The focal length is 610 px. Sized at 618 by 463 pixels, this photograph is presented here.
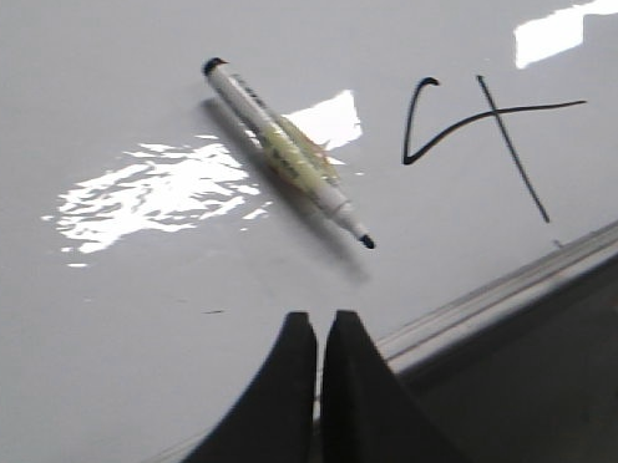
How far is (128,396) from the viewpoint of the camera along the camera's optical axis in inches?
10.60

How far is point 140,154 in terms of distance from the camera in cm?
31.6

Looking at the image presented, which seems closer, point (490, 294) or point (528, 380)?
point (490, 294)

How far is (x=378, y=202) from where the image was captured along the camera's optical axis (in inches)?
13.27

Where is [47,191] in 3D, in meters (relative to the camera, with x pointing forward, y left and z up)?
(0.297, 0.125, 0.020)

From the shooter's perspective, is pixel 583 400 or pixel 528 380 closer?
pixel 528 380

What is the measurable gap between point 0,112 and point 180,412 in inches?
6.75

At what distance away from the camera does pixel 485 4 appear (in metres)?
0.421

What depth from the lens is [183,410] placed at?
272 millimetres

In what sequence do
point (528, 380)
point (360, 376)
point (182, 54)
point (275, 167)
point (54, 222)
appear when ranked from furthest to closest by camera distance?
point (528, 380) → point (182, 54) → point (275, 167) → point (54, 222) → point (360, 376)

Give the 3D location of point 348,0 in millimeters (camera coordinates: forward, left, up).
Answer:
(394, -26, 152)

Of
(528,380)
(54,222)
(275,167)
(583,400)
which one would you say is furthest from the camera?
(583,400)

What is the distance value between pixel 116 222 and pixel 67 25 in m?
0.122

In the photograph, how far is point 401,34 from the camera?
0.393 metres

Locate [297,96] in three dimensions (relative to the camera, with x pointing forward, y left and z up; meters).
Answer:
(0.354, 0.007, 0.079)

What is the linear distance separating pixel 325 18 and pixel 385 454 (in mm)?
351

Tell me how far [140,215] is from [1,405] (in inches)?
3.86

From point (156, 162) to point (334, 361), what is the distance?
24.3 centimetres

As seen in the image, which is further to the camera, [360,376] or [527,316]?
[527,316]

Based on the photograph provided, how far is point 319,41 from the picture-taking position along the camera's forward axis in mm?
375

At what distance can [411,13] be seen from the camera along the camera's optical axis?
0.402 metres

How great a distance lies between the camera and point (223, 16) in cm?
36.5

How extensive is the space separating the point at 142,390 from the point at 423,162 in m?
0.193
